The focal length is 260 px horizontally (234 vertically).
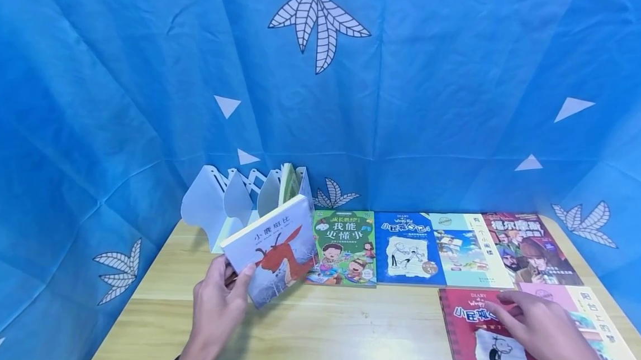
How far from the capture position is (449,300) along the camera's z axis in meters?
0.521

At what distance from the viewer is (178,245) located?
701 millimetres

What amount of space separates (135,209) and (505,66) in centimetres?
78.6

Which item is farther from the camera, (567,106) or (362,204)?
(362,204)

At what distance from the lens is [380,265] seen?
1.943ft

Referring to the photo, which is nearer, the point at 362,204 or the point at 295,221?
the point at 295,221

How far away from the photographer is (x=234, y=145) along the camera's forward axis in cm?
60.0

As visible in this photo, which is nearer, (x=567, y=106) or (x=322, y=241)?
(x=567, y=106)

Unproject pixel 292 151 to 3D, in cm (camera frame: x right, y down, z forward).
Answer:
(-6.2, -7.0, 59.0)

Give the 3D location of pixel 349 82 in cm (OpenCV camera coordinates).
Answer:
(5.0, -18.5, 44.4)

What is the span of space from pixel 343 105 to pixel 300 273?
1.217ft

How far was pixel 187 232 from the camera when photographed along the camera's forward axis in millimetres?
728

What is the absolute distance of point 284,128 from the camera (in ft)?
1.768

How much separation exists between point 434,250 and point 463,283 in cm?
9.1

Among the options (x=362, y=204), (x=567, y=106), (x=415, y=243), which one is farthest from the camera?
(x=362, y=204)

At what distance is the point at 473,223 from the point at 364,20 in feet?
1.883

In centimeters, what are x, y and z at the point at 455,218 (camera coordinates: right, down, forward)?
(34.8, 11.2, 66.7)

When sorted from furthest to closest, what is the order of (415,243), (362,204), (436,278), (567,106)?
(362,204) → (415,243) → (436,278) → (567,106)

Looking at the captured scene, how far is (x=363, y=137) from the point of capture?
521 mm

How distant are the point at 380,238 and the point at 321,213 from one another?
0.177m

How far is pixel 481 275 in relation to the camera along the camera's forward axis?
55.3 centimetres

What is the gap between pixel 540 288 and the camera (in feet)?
1.709

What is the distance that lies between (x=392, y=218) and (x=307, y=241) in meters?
0.289
